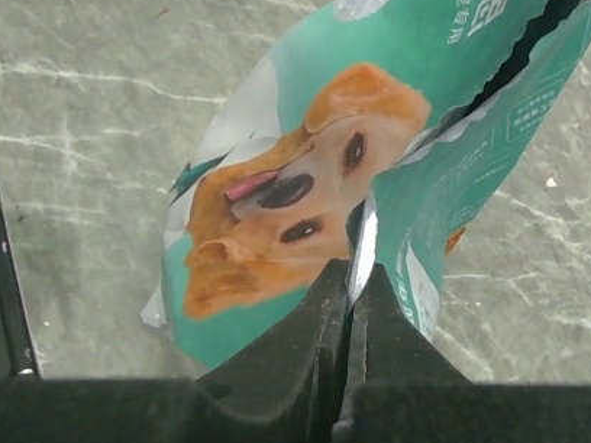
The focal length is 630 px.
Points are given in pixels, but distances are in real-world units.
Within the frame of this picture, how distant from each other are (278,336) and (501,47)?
3.58 inches

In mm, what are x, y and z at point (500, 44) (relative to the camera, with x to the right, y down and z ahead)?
(49, -42, 144)

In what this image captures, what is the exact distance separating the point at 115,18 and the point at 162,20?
3.7 cm

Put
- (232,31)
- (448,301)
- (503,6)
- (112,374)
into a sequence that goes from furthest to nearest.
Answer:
(232,31) > (448,301) > (112,374) > (503,6)

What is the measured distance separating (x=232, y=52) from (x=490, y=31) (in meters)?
0.408

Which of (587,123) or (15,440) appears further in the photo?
(587,123)

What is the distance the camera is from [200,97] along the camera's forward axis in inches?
20.25

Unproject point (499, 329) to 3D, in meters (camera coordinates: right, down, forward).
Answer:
(0.167, 0.089, 0.501)

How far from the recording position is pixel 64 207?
0.479m

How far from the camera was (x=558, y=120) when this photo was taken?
1.838ft

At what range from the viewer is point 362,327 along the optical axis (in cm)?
10.0

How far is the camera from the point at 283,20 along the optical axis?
54.3cm

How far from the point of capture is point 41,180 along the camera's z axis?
48.2 centimetres

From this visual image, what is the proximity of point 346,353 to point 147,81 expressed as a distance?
1.484ft

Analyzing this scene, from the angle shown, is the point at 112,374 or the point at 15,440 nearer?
the point at 15,440

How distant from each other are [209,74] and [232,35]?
0.042 metres

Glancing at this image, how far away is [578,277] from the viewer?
1.715 feet

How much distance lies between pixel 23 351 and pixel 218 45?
27.1 cm

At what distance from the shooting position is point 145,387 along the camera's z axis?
0.035 meters

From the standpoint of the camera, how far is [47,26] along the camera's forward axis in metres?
0.512

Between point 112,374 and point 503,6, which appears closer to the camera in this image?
point 503,6

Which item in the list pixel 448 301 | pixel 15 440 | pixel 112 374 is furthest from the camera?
pixel 448 301

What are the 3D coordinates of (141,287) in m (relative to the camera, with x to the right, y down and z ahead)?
(-0.109, 0.047, 0.473)
